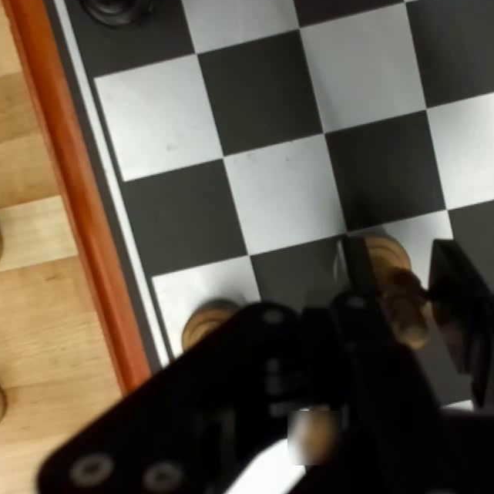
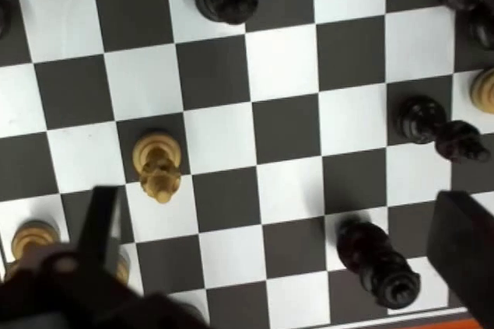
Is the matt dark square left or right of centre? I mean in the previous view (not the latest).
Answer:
right
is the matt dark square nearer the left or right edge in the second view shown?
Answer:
left
